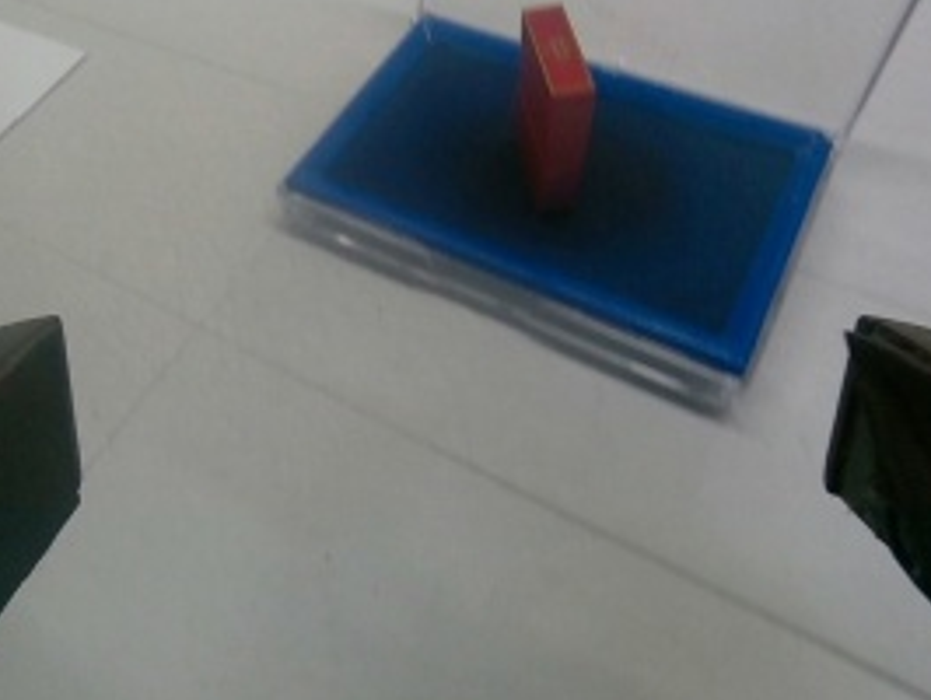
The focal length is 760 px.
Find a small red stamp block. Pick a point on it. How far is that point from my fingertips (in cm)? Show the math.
Where the fingertips would meet: at (440, 341), depth ≈ 11.2 cm
Small red stamp block: at (558, 92), depth ≈ 17.7 cm
Ahead = object depth - fingertip depth = 17.7 - 11.2 = 6.5 cm
Right of the fingertips ≈ 3.3 cm
Down from the fingertips ≈ -5.4 cm
Straight-line distance = sqrt(ahead^2 + right^2 + down^2) = sqrt(6.5^2 + 3.3^2 + (-5.4)^2) = 9.1 cm
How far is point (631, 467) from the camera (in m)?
0.183
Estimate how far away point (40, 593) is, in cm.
18.1
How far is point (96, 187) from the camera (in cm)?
25.3
